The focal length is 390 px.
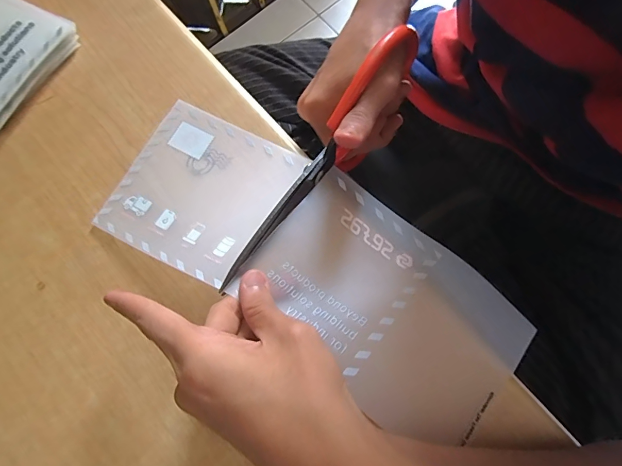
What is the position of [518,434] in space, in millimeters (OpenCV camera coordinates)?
(120, 117, 220)

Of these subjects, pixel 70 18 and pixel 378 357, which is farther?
pixel 70 18

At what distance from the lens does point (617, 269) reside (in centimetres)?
38.0

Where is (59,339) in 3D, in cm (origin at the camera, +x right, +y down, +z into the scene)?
(-16.1, 6.9, 26.2)

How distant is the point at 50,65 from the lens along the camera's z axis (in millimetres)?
310

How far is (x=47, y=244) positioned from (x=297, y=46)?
37.9 centimetres

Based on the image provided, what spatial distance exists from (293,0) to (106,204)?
1209 millimetres

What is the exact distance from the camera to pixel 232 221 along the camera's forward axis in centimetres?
26.3

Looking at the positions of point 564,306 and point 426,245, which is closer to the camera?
point 426,245

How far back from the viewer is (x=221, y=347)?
181mm

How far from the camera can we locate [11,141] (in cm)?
30.3

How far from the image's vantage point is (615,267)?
381mm

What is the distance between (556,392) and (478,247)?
0.526 feet

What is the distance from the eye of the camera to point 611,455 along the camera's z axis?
19.3 centimetres

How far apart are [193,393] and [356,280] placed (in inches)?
4.38

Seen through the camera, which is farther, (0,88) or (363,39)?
(0,88)

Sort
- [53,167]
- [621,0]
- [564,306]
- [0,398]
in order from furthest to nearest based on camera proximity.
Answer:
[564,306], [53,167], [0,398], [621,0]

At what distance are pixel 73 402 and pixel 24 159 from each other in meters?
0.18

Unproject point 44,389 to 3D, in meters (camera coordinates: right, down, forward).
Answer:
(-0.166, 0.098, 0.255)

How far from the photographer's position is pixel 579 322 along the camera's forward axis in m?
0.39

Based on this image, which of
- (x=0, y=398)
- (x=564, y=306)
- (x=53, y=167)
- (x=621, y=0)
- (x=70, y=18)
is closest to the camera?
(x=621, y=0)

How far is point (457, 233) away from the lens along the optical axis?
1.356 ft

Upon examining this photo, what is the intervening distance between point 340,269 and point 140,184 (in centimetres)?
15.5
